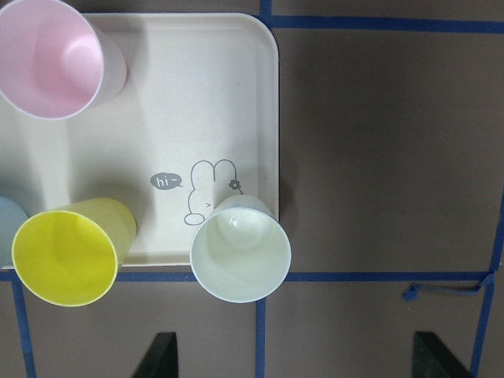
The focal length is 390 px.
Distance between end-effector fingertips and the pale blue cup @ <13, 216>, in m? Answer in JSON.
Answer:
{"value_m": 0.303}
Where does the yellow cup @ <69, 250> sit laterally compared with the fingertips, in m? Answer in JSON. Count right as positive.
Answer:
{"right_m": -0.187}
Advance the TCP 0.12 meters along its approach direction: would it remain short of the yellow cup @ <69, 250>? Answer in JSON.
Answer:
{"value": true}
